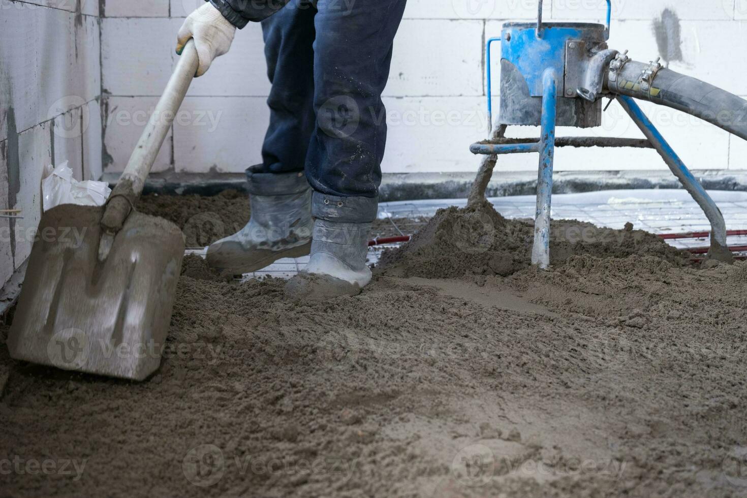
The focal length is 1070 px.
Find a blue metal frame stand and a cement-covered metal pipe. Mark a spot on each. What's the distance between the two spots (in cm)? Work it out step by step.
Blue metal frame stand: at (545, 169), depth: about 306.5 cm
Cement-covered metal pipe: at (684, 179), depth: about 328.3 cm
Gap across the image: about 46.4 cm
Depth gap = 328.3 - 306.5 = 21.8 cm
Total distance = sqrt(gap across the image^2 + depth gap^2) = sqrt(46.4^2 + 21.8^2) = 51.3 cm
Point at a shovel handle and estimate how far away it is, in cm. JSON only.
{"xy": [150, 143], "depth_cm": 262.4}
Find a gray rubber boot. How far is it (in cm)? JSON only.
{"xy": [268, 224], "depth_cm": 320.0}
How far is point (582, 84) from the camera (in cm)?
312.9
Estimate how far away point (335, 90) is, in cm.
283.2
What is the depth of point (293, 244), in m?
3.228
